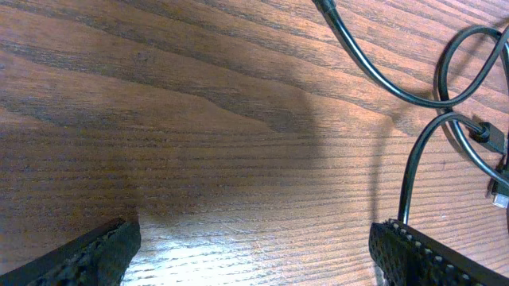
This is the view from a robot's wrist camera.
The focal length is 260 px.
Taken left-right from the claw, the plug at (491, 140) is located 0.163 m to the right.
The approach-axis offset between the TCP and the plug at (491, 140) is 0.090 m.
